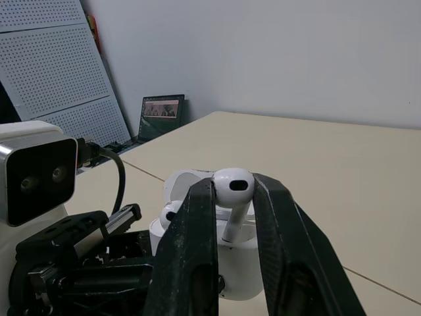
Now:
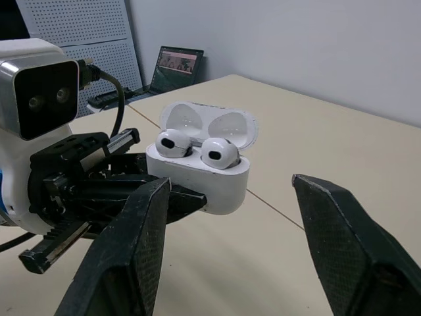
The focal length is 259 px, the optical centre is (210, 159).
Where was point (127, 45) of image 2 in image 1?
[111, 102]
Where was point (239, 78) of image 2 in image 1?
[223, 114]
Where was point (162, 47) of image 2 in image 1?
[144, 98]
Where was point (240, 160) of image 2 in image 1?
moved
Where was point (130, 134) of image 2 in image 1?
moved
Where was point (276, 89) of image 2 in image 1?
[261, 118]
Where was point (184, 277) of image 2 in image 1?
out of view
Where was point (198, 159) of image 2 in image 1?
moved
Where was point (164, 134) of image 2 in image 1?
moved
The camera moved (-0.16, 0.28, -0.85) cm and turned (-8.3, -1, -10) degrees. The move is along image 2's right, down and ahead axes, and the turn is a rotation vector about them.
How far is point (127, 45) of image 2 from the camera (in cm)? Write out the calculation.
In image 1: (111, 102)
Lens distortion: small
With the camera's turn undone = (111, 102) rotated by (8.3, 1, 10) degrees = (127, 45)
Disparity in x = 127 - 127 = 0 px, too small to triangulate
Depth by eye ~ 116.3 cm
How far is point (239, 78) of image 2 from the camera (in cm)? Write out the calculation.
In image 1: (223, 114)
Lens distortion: small
With the camera's turn undone = (223, 114) rotated by (8.3, 1, 10) degrees = (239, 78)
Disparity in x = 239 - 239 = 0 px, too small to triangulate
Depth by eye ~ 84.6 cm
